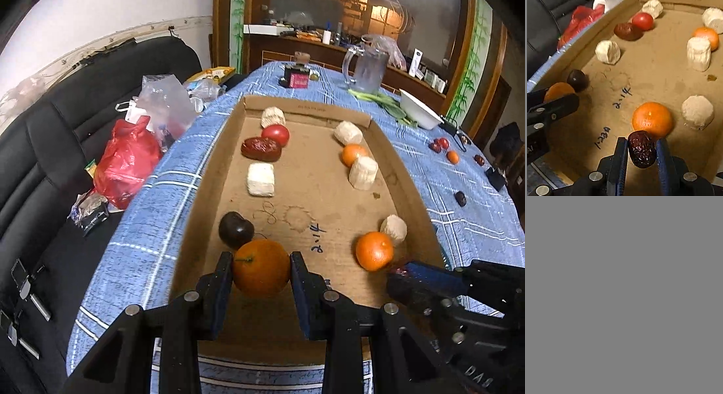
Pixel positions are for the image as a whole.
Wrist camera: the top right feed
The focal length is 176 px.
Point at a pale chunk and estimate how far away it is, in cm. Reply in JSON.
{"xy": [697, 113], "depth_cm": 14.1}
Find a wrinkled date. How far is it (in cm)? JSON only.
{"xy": [642, 153], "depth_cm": 11.2}
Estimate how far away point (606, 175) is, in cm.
8.0
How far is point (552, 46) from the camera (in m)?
0.861
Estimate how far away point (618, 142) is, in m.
0.112
